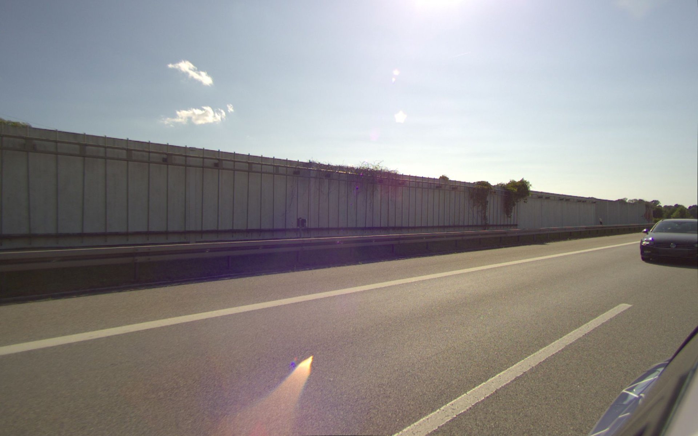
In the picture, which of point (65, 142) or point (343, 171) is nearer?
point (65, 142)

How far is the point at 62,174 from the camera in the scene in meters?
8.04

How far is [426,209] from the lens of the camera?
1663cm

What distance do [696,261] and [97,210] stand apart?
18.1m

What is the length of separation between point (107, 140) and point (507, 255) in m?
12.9

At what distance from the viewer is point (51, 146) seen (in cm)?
793

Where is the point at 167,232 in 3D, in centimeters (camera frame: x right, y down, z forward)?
(-460, 47, 937)

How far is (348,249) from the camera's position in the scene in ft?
41.0

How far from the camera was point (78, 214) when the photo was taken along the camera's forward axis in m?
8.24

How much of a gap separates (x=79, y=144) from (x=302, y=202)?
625 centimetres

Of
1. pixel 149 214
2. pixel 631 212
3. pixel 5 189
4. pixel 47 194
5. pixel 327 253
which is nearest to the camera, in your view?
pixel 5 189

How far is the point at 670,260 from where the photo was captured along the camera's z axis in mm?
12311

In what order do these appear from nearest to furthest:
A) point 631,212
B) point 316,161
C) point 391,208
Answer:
point 316,161, point 391,208, point 631,212

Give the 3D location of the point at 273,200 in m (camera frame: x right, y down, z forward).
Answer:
(-2.24, -0.41, 11.49)

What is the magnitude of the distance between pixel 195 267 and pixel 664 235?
1474 cm

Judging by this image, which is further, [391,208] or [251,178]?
[391,208]

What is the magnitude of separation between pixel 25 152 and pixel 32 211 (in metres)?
1.20

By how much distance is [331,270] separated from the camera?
9.25 metres

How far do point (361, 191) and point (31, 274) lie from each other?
9.87 m

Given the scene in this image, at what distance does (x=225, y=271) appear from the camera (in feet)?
28.1

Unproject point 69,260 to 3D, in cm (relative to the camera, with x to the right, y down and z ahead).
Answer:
(-497, 81, 653)

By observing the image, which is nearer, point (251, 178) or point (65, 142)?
point (65, 142)

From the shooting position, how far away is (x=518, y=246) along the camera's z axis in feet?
56.9
